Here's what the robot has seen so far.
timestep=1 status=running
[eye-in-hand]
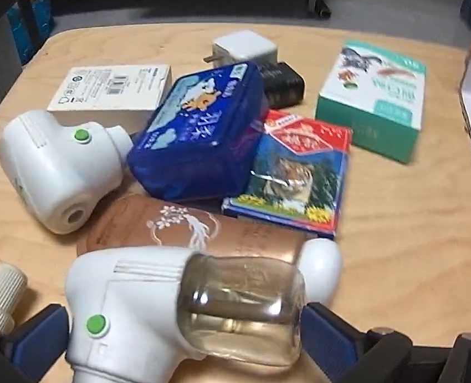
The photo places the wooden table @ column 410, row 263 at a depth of 8.3 inches.
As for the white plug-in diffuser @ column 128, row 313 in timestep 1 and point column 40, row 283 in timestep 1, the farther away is point column 40, row 283 in timestep 1.
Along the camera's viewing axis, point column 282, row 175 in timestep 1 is 8.9 inches out.
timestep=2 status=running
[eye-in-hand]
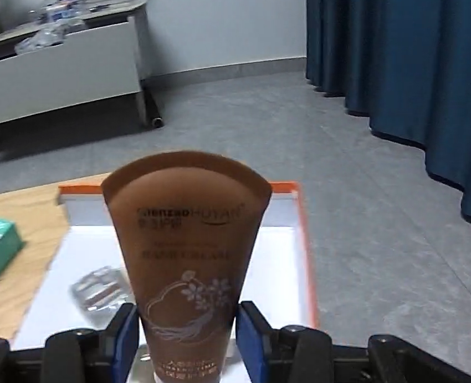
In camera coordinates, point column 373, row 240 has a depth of 38.0 inches.
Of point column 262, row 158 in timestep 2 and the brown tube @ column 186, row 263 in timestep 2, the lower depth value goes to the brown tube @ column 186, row 263 in timestep 2.
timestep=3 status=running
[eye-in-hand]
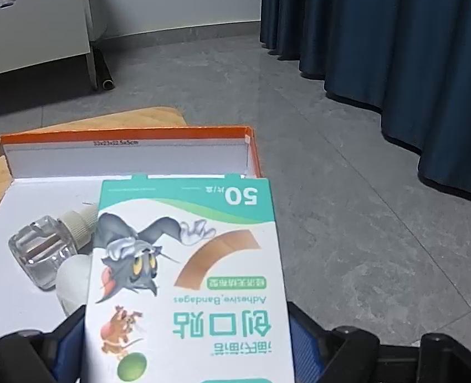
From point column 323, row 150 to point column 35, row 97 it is 41.1 inches.
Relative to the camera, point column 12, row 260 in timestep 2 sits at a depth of 14.2 inches.
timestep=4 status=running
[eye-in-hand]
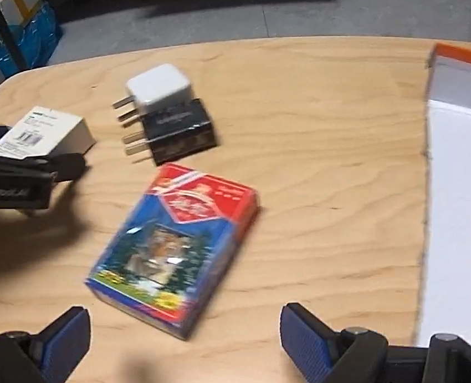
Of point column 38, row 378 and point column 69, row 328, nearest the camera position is point column 38, row 378.
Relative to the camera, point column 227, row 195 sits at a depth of 8.8 inches.
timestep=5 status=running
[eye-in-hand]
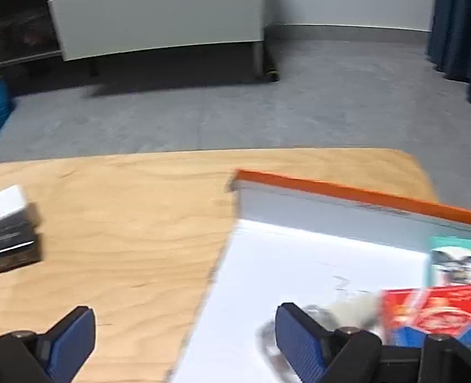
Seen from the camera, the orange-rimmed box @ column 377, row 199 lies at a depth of 11.3 inches.
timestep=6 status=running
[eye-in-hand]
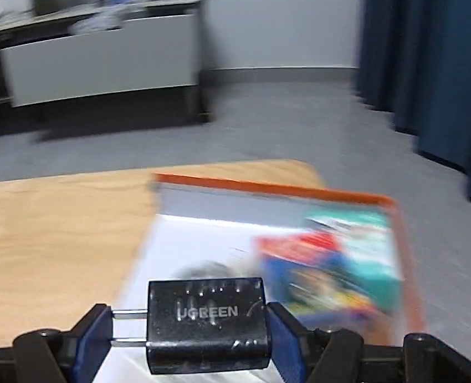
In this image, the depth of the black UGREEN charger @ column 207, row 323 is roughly 4.6 inches.
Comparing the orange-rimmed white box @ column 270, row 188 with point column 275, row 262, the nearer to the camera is point column 275, row 262.
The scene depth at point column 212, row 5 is 65.4 inches.
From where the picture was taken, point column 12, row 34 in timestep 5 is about 49.6 inches away.
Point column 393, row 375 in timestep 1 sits 3.0 inches from the camera.
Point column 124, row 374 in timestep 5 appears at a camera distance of 9.2 inches.
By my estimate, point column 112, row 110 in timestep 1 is 9.9 inches from the camera.
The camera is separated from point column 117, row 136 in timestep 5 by 46.5 inches.
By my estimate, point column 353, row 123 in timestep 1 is 10.3 inches from the camera.
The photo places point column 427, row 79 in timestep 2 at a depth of 47.7 inches.
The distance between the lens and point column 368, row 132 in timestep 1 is 10.2 inches.
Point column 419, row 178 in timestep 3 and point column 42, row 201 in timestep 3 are 39.7 inches apart.
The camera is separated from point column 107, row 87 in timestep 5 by 55.7 inches.
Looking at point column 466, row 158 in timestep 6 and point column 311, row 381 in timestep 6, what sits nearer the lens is point column 311, row 381 in timestep 6.
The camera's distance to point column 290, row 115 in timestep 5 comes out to 48.6 inches.
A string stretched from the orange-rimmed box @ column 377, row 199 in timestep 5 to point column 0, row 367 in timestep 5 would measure 10.5 inches.
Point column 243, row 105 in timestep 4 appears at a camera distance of 12.2 inches.
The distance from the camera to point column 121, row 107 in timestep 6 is 64.8 inches.
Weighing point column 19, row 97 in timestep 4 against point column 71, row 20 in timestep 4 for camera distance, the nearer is point column 19, row 97 in timestep 4.
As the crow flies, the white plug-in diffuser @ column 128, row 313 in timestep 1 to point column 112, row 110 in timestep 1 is 6.4 inches.
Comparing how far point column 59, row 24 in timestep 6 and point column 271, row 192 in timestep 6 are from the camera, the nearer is point column 271, row 192 in timestep 6.
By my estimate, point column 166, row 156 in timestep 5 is 16.1 inches from the camera.
